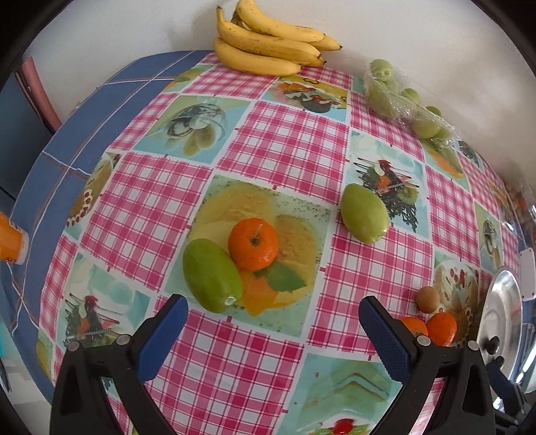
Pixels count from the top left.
### Which way would a fan aimed from the tangerine near 415,325 at the small orange near 254,242 push the air, left or right as seen by the camera?
left

### If your eyes travel down the frame, which of the small orange near 254,242 or the tangerine near 415,325 is the final one they meet?
the tangerine

### If the arm adds an item to the right end of the row formed by the green fruit near 213,278 and the tangerine near 415,325, which one does it go next to, the green fruit near 213,278 or the tangerine near 415,325?
the tangerine

